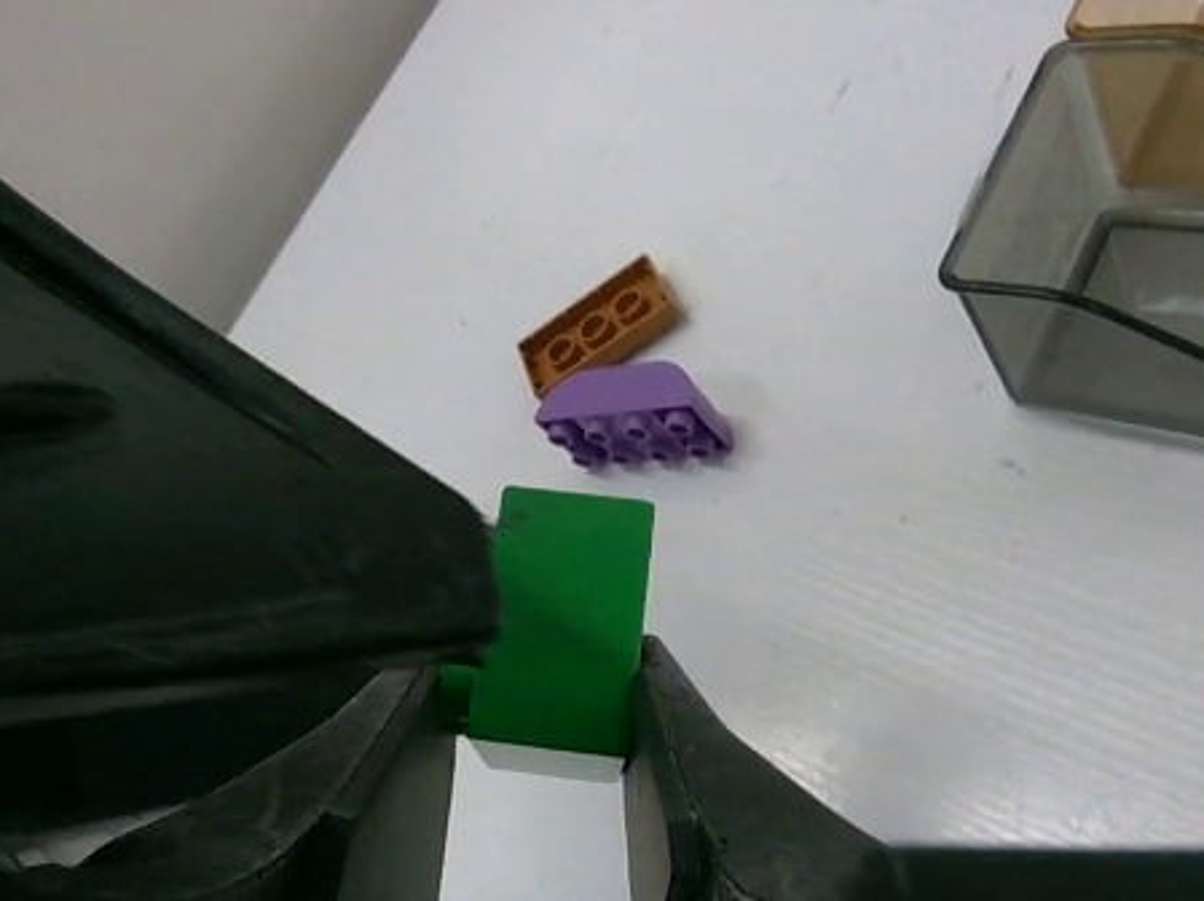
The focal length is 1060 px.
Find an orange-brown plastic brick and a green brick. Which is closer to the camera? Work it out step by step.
Orange-brown plastic brick: at (628, 309), depth ~ 40.9 cm
Green brick: at (551, 685), depth ~ 12.2 cm
Depths: 12.2 < 40.9
Closer to the camera: green brick
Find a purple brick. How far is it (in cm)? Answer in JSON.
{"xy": [636, 414], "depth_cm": 35.1}
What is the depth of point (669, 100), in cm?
46.3
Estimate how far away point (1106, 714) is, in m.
0.261
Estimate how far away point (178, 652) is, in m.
0.077
